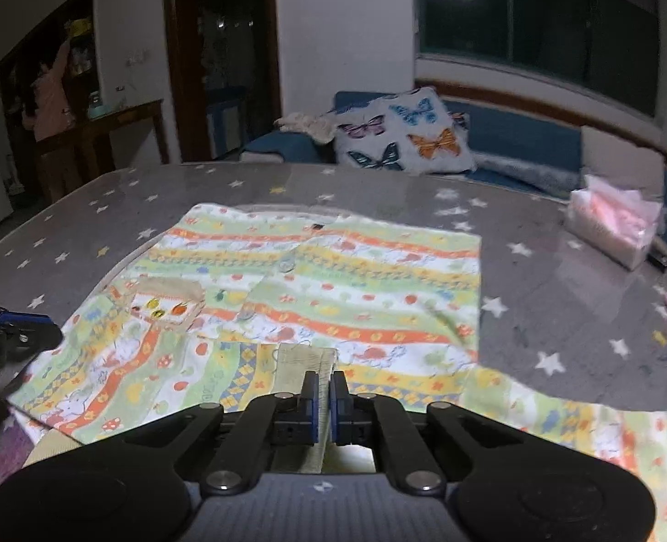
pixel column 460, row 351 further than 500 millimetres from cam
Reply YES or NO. NO
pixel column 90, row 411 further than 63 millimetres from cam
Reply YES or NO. YES
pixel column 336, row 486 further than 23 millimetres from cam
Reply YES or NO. YES
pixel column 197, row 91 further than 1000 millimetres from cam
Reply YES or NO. YES
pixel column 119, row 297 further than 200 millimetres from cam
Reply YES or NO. YES
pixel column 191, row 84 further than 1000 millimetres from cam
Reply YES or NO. YES
